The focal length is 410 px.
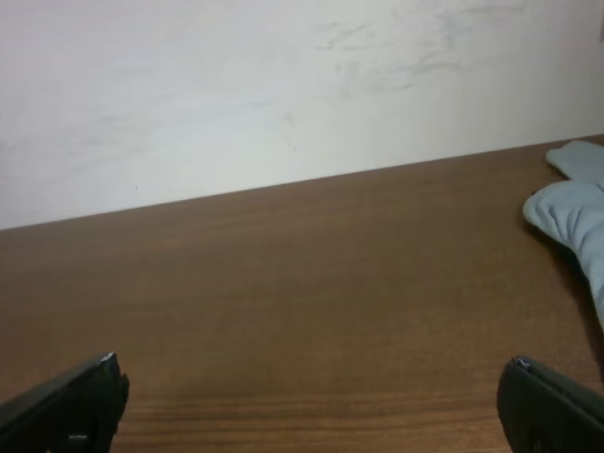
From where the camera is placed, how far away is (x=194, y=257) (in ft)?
1.634

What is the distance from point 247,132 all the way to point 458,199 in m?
0.308

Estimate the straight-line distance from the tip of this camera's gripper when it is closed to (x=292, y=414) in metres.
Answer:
0.212

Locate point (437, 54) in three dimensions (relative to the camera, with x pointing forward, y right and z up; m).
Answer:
(0.529, 0.178, 0.226)

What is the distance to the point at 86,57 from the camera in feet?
1.828

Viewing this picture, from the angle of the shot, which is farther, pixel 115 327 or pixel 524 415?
pixel 115 327

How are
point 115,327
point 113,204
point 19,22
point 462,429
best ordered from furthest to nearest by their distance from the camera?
point 113,204 → point 19,22 → point 115,327 → point 462,429

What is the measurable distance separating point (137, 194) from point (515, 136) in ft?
1.898

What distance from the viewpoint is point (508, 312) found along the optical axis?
0.320 m

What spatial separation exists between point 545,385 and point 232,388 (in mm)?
274

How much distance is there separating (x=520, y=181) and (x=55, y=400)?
0.531m

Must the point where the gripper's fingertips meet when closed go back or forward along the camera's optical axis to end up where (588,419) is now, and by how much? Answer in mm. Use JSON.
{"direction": "back", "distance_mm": 30}

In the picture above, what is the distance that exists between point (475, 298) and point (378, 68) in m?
0.342

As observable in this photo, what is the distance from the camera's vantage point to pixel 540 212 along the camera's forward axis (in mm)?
403

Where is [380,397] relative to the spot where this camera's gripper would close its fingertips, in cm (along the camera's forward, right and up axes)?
(18.6, 5.3, -8.3)

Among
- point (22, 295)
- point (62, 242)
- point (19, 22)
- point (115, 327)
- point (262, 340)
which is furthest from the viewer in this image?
point (62, 242)

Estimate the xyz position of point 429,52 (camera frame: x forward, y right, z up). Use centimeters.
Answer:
(52.8, 16.8, 22.8)

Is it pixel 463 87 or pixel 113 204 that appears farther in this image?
pixel 113 204

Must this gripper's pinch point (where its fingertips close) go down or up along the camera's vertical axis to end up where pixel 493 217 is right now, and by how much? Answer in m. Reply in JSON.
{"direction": "up", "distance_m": 0.045}

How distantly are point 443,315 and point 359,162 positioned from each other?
1.071 feet

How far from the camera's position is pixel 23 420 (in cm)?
6.4

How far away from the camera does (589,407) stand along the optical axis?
6.6cm

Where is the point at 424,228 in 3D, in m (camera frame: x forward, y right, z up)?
(0.448, 0.136, -0.002)

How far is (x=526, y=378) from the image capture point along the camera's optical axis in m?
0.083

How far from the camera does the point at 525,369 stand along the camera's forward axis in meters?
0.084

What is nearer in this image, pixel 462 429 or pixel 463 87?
pixel 462 429

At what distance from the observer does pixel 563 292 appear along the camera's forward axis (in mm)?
326
